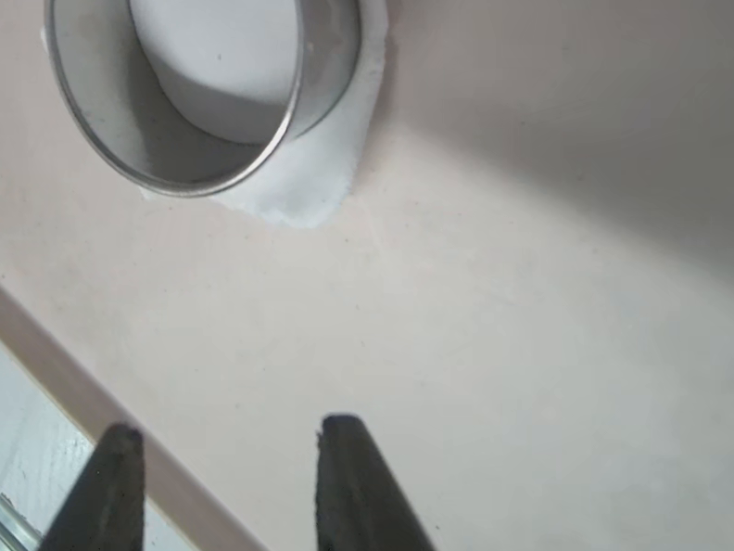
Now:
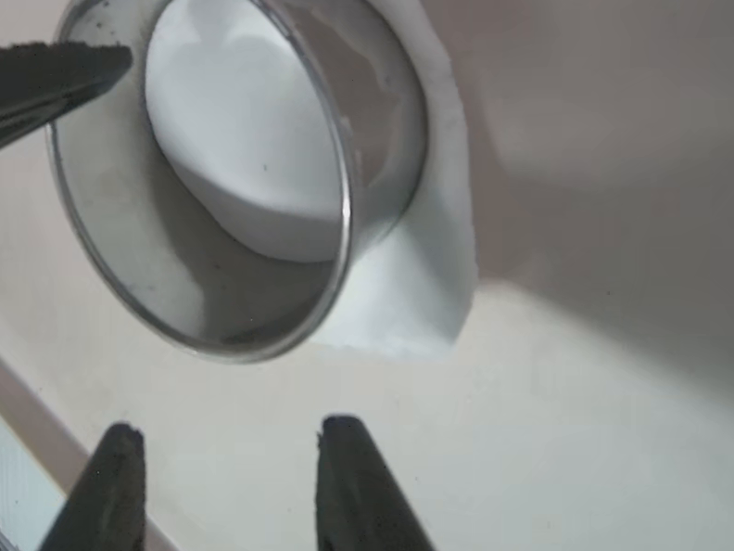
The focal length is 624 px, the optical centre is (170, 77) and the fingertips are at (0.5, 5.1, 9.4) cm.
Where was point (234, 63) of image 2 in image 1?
out of view
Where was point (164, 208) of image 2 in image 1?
[126, 62]
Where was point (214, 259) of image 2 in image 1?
[157, 116]
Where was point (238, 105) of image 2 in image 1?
[208, 1]
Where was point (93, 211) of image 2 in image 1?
[68, 42]
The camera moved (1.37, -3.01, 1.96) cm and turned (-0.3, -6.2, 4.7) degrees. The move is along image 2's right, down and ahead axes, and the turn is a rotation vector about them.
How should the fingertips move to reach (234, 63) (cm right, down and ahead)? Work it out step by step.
In image 1: out of view, so can't triangulate
Depth by eye ~ 12.9 cm
Right of the camera = (x - centre x) * depth / focal length = (234 - 170) * 12.9 / 624 = 1.3 cm
Down from the camera = (y - centre y) * depth / focal length = (63 - 77) * 12.9 / 624 = -0.3 cm
Offset = (right, down, depth) - fingertips = (1.3, -0.3, 12.9) - (0.5, 5.1, 9.4) = (0.8, -5.4, 3.5) cm
Between the fingers? no
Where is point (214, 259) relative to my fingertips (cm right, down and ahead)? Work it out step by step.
In image 1: (157, 116)
Lens distortion: small
Corrected for the turn = (157, 116) rotated by (0.3, 6.2, -4.7) degrees = (228, 111)
Shift in y = 111 - 259 = -148 px
Pixels from centre = 111 - 77 = 34 px
Depth = (focal length * move down - pixels from centre * move ahead) / shift = (624 * (-3.01) - 34 * 1.96) / (-148) = (-1878.24 - 66.64) / (-148) = -1944.88 / (-148) = 13.1 cm
Right of the camera ~ 0.9 cm
Down from the camera ~ 3.6 cm
Offset = (right, down, depth) - fingertips = (0.9, 3.6, 13.1) - (0.5, 5.1, 9.4) = (0.4, -1.5, 3.7) cm
Between the fingers? no
